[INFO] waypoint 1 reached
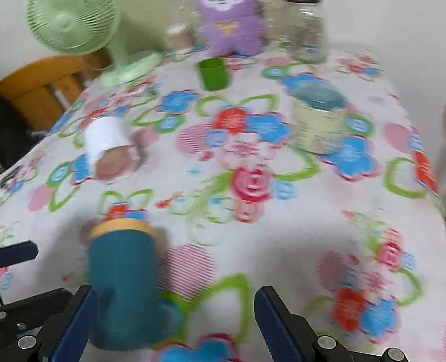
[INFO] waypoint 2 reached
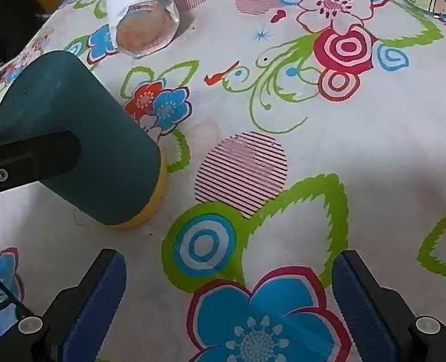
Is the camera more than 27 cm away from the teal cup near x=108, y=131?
no
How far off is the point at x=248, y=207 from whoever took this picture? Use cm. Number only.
20.0
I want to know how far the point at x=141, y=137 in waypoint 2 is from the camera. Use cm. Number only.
20.2
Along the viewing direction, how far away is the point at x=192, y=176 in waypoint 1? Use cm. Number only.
31.3
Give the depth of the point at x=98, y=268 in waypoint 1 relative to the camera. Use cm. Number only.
18.4
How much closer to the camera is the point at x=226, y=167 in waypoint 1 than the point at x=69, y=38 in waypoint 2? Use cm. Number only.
9.0
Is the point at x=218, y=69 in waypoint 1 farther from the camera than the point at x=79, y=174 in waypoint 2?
yes
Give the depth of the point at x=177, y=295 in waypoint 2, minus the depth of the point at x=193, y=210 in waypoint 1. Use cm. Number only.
-9.0
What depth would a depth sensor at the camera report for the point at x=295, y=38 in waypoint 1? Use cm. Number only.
44.6
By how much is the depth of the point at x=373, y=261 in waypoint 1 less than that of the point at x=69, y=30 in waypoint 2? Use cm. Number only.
21.0
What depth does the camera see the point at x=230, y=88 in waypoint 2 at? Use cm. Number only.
25.0
